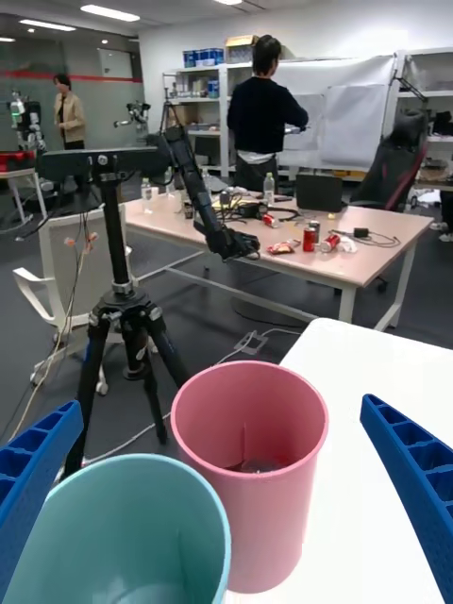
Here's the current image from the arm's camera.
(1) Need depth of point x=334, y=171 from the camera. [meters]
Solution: 5.874 meters
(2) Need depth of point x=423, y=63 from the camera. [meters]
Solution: 5.320 meters
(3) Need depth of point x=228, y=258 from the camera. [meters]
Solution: 0.827 meters
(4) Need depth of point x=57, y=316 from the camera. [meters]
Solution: 1.791 meters
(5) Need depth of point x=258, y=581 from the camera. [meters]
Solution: 0.418 meters
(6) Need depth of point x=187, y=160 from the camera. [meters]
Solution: 0.735 meters
